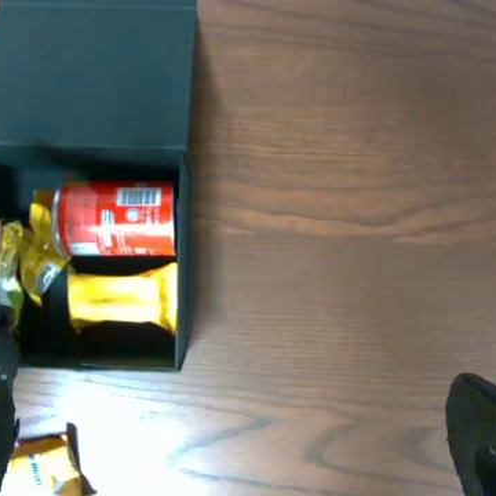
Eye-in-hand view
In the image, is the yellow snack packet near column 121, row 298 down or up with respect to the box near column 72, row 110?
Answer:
down
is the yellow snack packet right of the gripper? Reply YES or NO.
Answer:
NO
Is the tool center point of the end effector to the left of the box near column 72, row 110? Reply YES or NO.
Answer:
NO
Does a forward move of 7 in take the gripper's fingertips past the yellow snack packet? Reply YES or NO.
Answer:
NO
